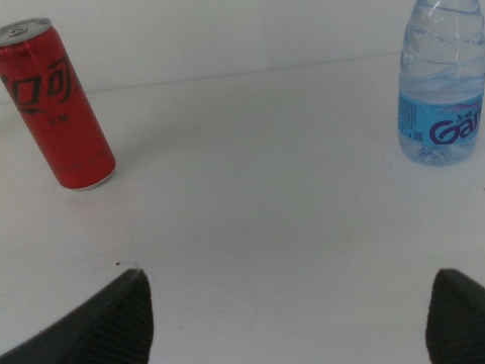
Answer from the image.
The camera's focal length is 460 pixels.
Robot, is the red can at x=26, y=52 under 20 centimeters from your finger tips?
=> No
